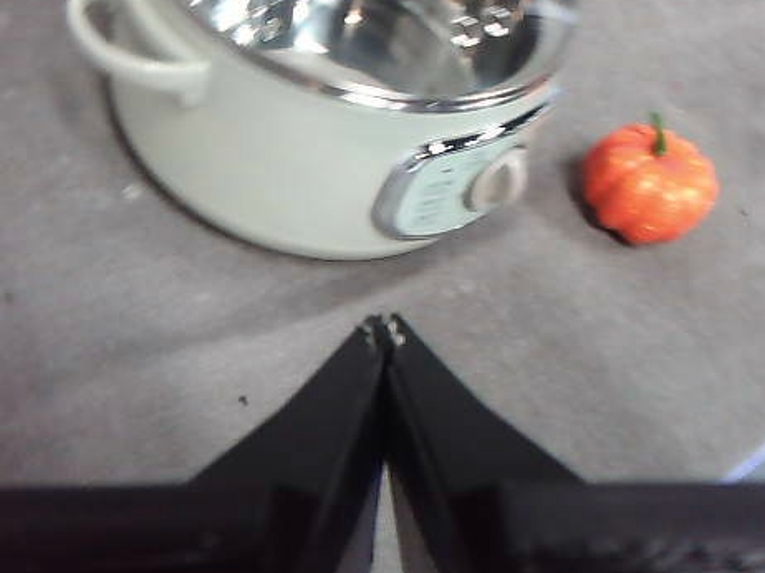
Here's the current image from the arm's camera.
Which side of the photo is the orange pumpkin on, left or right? right
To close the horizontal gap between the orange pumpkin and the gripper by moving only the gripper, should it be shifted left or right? right
